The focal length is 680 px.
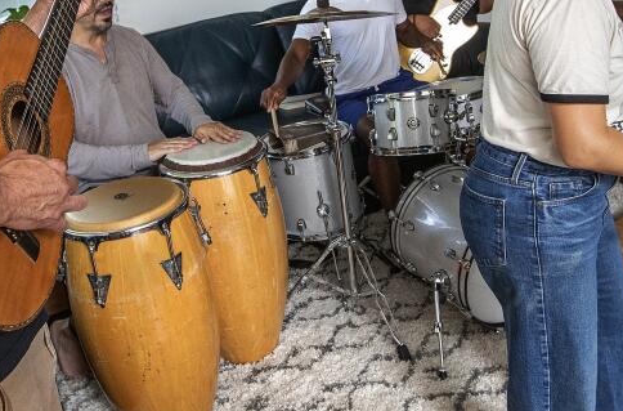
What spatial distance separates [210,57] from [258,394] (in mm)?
1991

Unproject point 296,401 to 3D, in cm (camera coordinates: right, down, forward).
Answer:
(-5, 60, 227)

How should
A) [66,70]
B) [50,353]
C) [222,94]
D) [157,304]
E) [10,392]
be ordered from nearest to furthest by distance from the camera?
[10,392] < [50,353] < [157,304] < [66,70] < [222,94]

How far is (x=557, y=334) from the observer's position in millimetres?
1435

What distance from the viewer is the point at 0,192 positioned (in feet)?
2.94

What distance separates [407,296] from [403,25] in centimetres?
145

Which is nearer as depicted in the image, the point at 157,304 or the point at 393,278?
the point at 157,304

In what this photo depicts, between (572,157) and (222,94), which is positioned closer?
(572,157)

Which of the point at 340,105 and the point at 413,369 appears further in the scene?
the point at 340,105

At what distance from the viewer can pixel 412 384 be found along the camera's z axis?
89.2 inches

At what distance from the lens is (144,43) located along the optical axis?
99.5 inches

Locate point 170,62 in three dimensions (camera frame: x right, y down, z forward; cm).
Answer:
(-77, -79, 357)

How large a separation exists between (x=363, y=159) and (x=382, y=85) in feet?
1.67

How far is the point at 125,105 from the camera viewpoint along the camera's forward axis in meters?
2.38

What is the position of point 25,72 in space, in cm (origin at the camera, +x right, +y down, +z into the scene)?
(-54, -25, 123)

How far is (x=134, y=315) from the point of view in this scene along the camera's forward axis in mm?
1903

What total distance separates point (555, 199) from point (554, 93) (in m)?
0.25

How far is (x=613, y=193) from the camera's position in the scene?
10.7 feet

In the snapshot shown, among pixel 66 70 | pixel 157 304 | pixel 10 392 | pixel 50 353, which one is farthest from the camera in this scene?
pixel 66 70

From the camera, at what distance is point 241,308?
235 cm

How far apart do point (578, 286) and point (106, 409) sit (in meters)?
1.66

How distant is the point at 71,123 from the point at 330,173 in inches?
47.6

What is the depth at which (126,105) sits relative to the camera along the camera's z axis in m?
2.39
